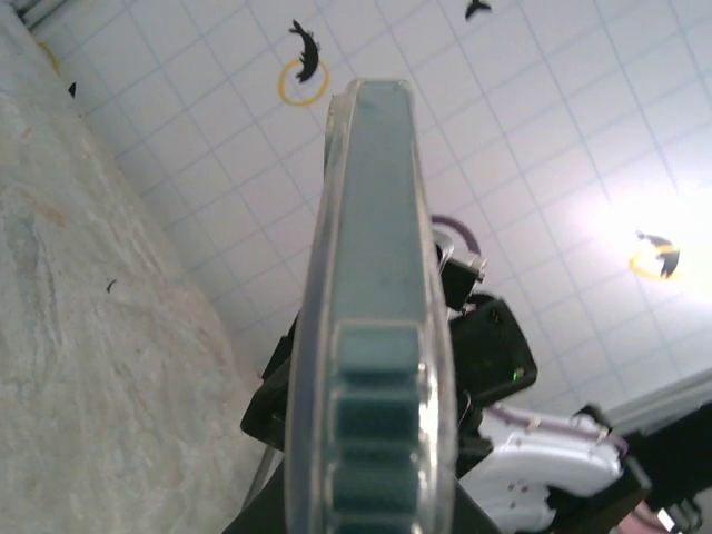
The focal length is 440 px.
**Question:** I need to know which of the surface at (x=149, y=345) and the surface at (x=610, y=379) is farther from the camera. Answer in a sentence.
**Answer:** Given the surface at (x=149, y=345) and the surface at (x=610, y=379), the farther one from the lens is the surface at (x=610, y=379).

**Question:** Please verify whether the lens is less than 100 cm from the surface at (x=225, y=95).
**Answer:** Yes.

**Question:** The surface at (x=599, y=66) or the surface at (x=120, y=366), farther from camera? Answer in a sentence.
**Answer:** Of the surface at (x=599, y=66) and the surface at (x=120, y=366), the one with the larger depth is the surface at (x=599, y=66).

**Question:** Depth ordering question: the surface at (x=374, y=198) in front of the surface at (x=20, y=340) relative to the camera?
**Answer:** Yes.

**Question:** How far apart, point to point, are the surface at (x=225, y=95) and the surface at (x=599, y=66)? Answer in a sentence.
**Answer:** The surface at (x=599, y=66) lies at a distance from the surface at (x=225, y=95) of about 55.6 cm.

